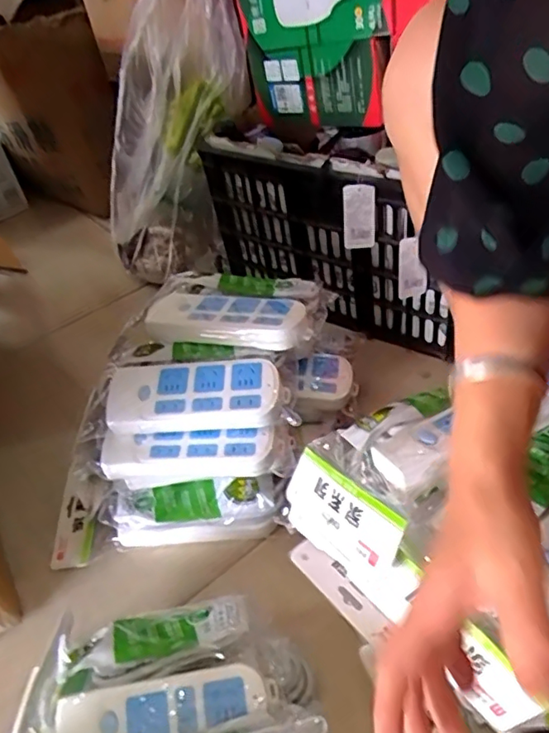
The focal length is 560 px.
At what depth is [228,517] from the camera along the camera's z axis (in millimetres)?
632

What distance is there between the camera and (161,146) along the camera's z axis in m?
0.943

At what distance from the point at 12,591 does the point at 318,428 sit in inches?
15.97

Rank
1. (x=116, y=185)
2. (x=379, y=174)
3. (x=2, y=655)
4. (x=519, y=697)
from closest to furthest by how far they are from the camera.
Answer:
(x=519, y=697) < (x=2, y=655) < (x=379, y=174) < (x=116, y=185)

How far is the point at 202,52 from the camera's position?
0.839m

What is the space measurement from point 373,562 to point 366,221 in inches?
17.96

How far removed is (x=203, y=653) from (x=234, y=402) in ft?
0.787

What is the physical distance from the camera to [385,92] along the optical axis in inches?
20.14

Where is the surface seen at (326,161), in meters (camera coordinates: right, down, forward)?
(0.067, -0.265, 0.724)

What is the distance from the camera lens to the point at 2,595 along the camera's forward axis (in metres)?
0.596

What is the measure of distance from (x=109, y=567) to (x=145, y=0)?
754 mm

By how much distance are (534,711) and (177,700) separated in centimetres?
27.4

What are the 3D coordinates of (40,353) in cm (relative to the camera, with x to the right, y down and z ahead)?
(-40.3, -2.2, 96.3)

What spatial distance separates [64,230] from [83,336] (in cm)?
39.6

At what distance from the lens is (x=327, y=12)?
675 millimetres

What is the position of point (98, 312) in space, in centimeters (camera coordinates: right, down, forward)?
(-32.8, -10.1, 104.5)

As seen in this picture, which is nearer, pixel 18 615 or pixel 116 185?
pixel 18 615

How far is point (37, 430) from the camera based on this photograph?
877 millimetres

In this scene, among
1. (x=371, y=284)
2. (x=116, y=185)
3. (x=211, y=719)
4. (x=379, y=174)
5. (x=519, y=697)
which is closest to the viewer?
(x=519, y=697)

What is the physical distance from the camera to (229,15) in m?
0.797

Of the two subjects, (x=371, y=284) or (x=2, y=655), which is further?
(x=371, y=284)

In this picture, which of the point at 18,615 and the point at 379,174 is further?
the point at 379,174

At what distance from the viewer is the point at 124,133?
2.912ft
